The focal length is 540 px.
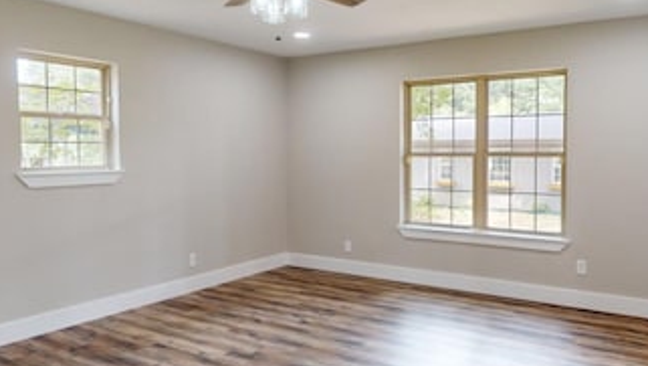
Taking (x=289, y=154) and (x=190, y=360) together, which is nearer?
(x=190, y=360)

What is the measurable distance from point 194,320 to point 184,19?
248 centimetres

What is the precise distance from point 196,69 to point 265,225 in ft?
6.40

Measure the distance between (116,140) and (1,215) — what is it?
108 centimetres

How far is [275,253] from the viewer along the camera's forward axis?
6.44 m

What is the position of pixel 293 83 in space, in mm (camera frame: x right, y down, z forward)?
(-352, -1175, 6389)

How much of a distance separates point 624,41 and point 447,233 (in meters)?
2.34

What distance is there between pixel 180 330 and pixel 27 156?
5.72ft

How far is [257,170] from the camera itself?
20.2 feet

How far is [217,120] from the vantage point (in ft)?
18.4

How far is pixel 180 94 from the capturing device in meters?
5.18

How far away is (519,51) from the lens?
491cm

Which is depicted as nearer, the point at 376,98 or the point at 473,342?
the point at 473,342

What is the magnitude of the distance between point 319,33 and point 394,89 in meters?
1.10

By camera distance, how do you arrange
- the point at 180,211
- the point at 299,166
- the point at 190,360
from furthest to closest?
1. the point at 299,166
2. the point at 180,211
3. the point at 190,360

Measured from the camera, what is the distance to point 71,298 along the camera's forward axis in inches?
173

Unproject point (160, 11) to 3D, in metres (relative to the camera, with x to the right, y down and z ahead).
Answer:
(-1.28, -1.36, 4.27)

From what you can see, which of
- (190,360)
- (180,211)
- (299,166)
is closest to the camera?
(190,360)

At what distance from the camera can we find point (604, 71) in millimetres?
4533

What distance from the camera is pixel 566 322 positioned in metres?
4.32

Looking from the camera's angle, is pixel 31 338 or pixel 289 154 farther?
pixel 289 154

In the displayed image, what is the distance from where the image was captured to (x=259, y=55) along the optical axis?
19.9 feet

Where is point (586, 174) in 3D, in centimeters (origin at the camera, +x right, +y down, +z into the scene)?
(228, -8, 468)
